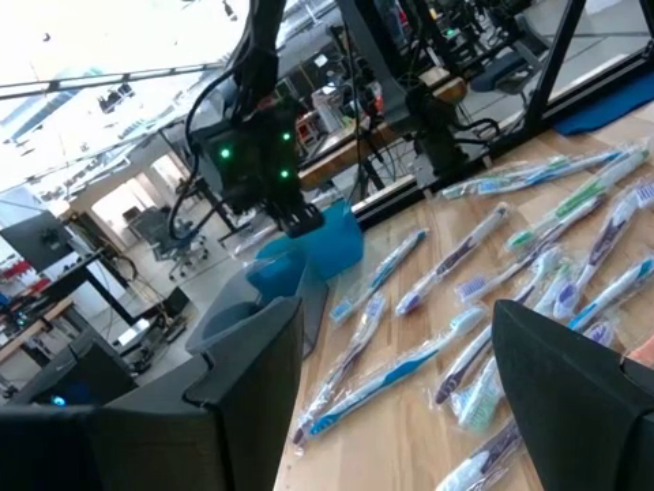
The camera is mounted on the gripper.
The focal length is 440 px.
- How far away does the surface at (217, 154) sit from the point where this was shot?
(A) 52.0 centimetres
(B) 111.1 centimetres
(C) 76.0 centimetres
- A
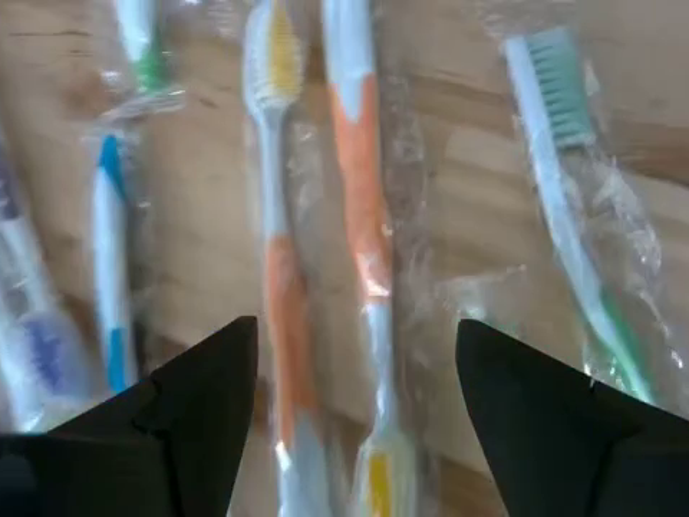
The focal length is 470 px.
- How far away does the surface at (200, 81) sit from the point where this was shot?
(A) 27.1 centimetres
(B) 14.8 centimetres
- B
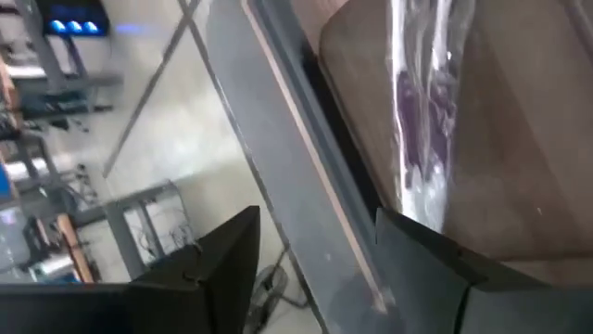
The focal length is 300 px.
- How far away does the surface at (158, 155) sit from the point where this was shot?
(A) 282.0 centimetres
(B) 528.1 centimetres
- A
